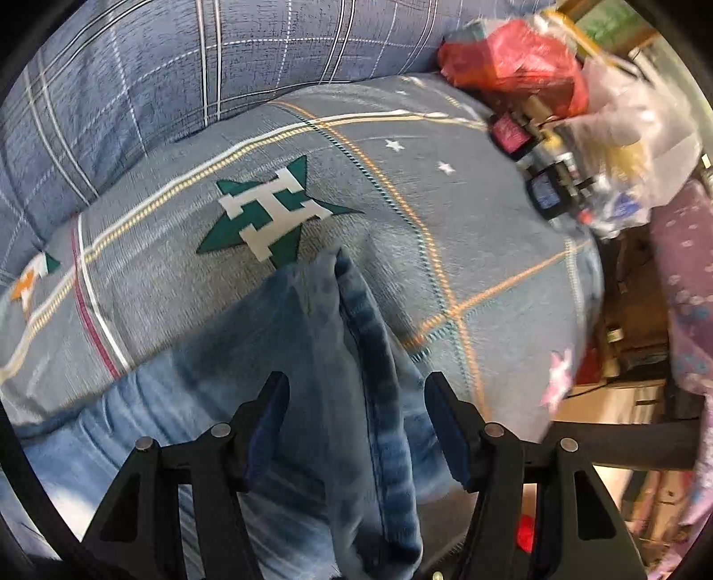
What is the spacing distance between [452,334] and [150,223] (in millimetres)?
236

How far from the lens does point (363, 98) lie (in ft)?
0.759

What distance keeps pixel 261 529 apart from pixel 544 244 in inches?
14.14

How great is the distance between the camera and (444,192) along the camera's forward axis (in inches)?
8.46

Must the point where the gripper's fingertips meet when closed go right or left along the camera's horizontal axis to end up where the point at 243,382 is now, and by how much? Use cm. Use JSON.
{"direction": "left", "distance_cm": 5.9}

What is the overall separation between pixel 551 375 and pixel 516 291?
108 millimetres

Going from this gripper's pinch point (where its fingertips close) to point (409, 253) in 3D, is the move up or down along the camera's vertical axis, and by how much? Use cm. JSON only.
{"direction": "up", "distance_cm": 7.1}

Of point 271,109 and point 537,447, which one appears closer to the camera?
point 537,447

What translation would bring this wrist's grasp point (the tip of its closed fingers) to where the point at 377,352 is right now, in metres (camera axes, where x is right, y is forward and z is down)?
(0.011, 0.005, -0.011)

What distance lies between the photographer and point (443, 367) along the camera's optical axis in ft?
0.591

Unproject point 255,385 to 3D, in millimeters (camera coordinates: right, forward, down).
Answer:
(-53, 133, 42)

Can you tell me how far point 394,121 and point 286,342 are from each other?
9.24 inches

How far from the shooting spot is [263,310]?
0.470 ft

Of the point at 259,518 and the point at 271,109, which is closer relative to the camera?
the point at 259,518

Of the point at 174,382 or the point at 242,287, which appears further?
the point at 242,287

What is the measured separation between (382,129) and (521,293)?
0.201 metres

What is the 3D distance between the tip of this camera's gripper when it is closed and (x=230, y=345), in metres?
0.069

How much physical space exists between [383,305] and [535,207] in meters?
0.244

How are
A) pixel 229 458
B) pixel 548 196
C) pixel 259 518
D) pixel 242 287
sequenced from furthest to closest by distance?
pixel 548 196
pixel 242 287
pixel 259 518
pixel 229 458

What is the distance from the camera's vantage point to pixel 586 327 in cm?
27.7

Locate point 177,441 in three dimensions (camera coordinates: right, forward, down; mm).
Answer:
(-102, 118, 78)

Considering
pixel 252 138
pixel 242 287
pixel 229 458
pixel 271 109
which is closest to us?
pixel 229 458

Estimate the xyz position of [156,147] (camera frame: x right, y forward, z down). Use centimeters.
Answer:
(-19.2, 17.7, -15.2)

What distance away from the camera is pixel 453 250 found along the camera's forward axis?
20.2 cm

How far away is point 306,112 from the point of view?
0.211 metres

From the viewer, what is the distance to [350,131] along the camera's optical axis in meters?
0.208

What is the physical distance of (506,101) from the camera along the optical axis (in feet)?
0.816
